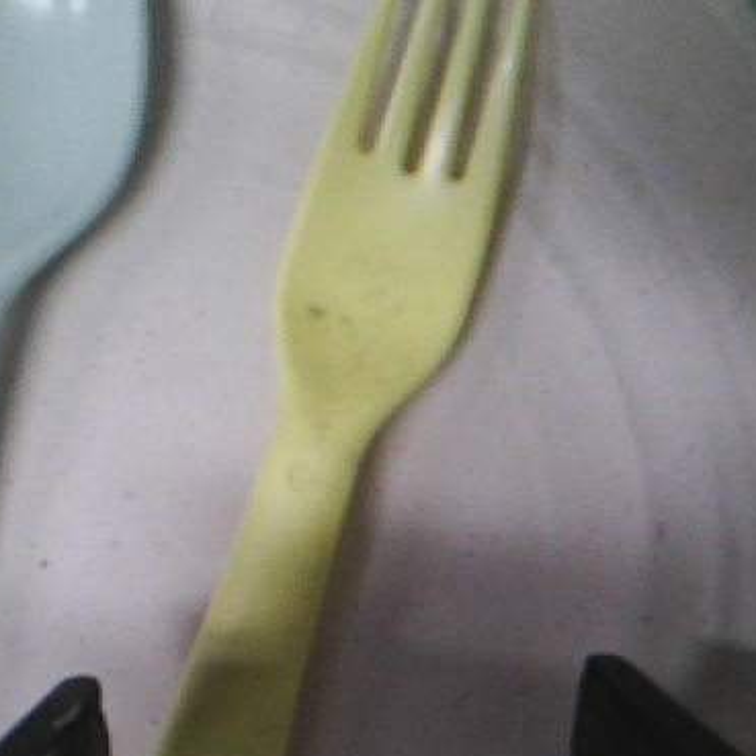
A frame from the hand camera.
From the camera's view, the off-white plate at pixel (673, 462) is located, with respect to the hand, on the right.
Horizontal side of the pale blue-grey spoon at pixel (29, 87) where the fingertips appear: right
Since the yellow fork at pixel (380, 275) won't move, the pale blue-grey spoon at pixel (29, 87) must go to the right in the image to meet it.
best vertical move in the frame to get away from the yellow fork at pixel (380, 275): down
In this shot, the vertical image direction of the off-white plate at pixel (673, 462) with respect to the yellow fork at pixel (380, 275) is down.
